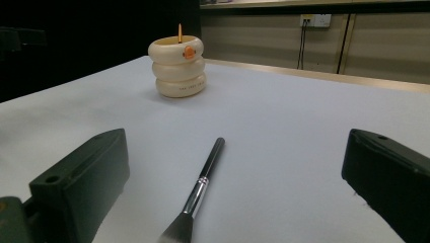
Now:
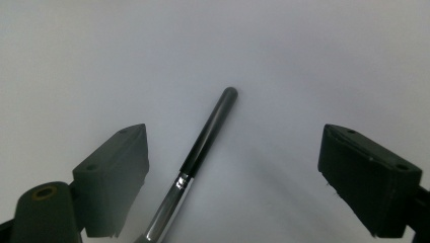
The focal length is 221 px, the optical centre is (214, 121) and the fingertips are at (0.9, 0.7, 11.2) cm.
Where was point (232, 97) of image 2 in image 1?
[223, 143]
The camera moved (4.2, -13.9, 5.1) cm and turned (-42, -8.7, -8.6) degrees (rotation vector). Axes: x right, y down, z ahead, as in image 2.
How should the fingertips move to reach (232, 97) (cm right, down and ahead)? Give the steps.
Same point in image 1: (223, 143)
Lens distortion: small
With the camera's turn undone = (223, 143) rotated by (42, 8.7, 8.6) degrees = (275, -38)
Disparity in y = -38 - 97 = -135 px
Pixels from centre = -38 - 121 = -159 px
Depth = (focal length * move down - pixels from centre * move ahead) / disparity = (221 * (-13.9) - (-159) * 5.1) / (-135) = (-3071.9 - (-810.9)) / (-135) = -2261 / (-135) = 16.7 cm
Right of the camera = (x - centre x) * depth / focal length = (232 - 214) * 16.7 / 221 = 1.4 cm
Down from the camera = (y - centre y) * depth / focal length = (97 - 121) * 16.7 / 221 = -1.8 cm
Offset = (right, down, depth) - fingertips = (1.4, -1.8, 16.7) - (0.9, 0.7, 11.2) = (0.5, -2.5, 5.5) cm
If I closed now, would that point be between the fingertips? no
